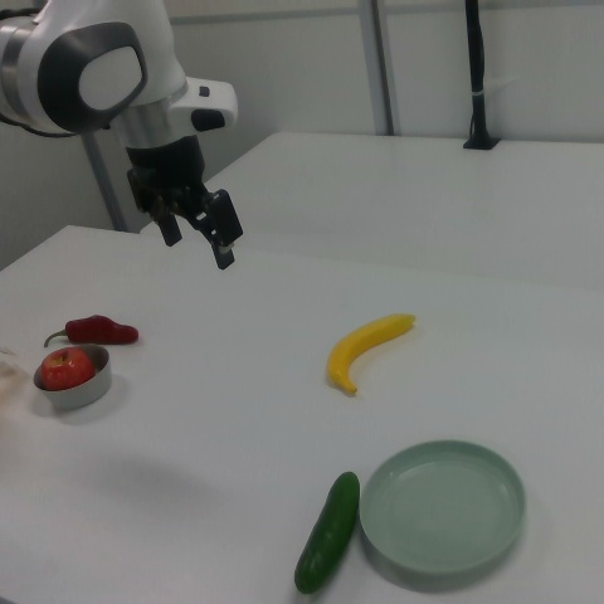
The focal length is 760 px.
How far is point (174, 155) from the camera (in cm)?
79.6
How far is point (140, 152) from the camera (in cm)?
79.7
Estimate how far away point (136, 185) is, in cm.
88.9
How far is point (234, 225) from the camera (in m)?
0.849
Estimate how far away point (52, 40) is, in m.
0.639
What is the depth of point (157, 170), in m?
0.801
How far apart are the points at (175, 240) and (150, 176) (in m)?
0.147
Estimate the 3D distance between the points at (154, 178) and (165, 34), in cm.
15.1
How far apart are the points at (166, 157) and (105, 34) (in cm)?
15.4
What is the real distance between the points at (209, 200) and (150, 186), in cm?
6.6
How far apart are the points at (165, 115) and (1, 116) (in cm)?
14.8
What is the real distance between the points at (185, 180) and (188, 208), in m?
0.041
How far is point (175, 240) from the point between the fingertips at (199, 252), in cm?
4.3
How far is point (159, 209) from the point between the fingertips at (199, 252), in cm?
7.3
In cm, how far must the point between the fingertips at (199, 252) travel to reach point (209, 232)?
7.4
